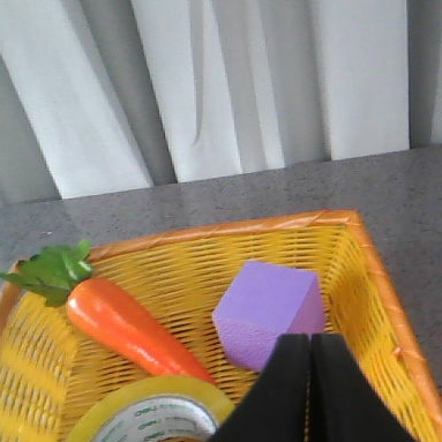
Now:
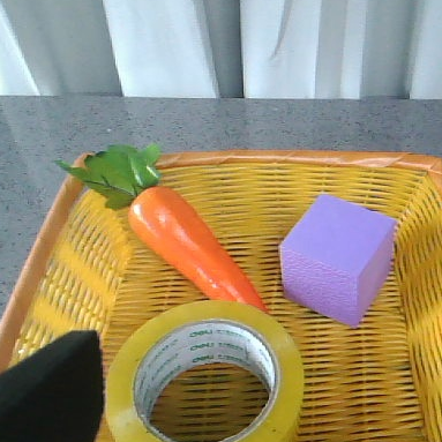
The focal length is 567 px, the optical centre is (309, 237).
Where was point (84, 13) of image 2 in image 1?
[14, 129]
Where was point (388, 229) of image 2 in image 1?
[311, 283]
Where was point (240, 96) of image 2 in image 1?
[173, 181]
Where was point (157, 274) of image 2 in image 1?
[104, 362]
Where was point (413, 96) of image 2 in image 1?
[334, 157]
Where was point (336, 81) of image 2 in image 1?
[260, 155]
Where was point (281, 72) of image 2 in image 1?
[207, 154]
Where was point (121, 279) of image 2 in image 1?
[70, 373]
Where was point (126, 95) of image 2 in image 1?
[64, 197]
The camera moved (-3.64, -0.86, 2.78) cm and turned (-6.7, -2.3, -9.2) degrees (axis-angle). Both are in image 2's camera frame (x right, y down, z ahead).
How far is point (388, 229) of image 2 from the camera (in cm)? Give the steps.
In image 1: (311, 283)
Lens distortion: small
Corrected for the turn = (311, 283) rotated by (6.7, 2.3, 9.2) degrees = (332, 218)
Disparity in x = 332 − 388 = -56 px
Pixels from centre = 332 − 309 = 23 px
Depth = (focal length × move right − pixels from centre × move ahead) ÷ disparity = (567 × (-3.64) − 23 × 2.78) ÷ (-56) = (-2063.88 − 63.94) ÷ (-56) = -2127.82 ÷ (-56) = 38.0 cm
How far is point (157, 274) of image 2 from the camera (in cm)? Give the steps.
In image 1: (104, 362)
Lens distortion: small
Corrected for the turn = (104, 362) rotated by (6.7, 2.3, 9.2) degrees = (121, 262)
Disparity in x = 121 − 157 = -36 px
Pixels from centre = 121 − 309 = -188 px
Depth = (focal length × move right − pixels from centre × move ahead) ÷ disparity = (567 × (-3.64) − (-188) × 2.78) ÷ (-36) = (-2063.88 − (-522.64)) ÷ (-36) = -1541.24 ÷ (-36) = 42.8 cm
